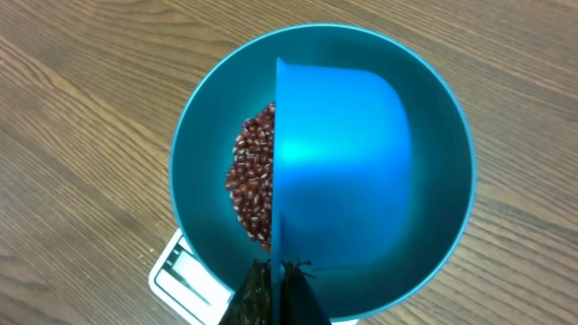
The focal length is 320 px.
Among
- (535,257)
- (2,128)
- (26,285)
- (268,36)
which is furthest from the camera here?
(2,128)

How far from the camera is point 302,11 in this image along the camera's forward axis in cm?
31.7

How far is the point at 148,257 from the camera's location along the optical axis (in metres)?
0.276

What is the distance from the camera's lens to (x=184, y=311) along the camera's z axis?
0.249 m

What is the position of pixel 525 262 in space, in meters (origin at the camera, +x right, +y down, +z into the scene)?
(0.181, 0.077, 0.247)

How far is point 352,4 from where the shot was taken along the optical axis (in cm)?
31.3

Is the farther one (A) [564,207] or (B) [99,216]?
(B) [99,216]

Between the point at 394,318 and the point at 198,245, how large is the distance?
166 mm

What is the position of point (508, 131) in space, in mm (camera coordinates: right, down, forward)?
(184, -26, 270)

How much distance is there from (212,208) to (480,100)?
0.794 feet

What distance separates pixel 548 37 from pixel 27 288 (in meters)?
0.516

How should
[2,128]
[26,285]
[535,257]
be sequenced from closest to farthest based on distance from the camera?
[535,257] < [26,285] < [2,128]

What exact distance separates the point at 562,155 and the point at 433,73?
171 mm

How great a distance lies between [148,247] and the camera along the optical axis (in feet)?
0.911

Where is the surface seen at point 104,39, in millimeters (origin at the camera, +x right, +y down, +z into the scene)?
(-195, -130, 332)

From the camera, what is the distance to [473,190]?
0.533ft

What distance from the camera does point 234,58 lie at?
197 mm

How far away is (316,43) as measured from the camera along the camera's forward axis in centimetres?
20.4

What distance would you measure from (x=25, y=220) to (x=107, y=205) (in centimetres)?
8.4

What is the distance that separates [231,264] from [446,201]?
0.425 feet

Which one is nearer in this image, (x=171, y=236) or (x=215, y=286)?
(x=215, y=286)

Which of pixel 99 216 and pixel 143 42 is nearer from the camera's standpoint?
pixel 99 216

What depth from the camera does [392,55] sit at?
192mm
